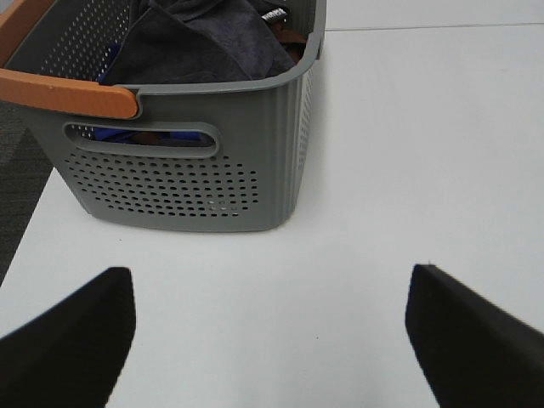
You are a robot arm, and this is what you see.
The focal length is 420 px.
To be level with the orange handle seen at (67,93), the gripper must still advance 19.5 cm.
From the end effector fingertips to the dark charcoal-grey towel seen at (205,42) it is 39.7 cm.
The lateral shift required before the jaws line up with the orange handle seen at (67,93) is 13.7 cm left.
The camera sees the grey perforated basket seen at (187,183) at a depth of 36.9 cm.
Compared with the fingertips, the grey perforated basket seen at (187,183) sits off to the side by 7.0 cm left.
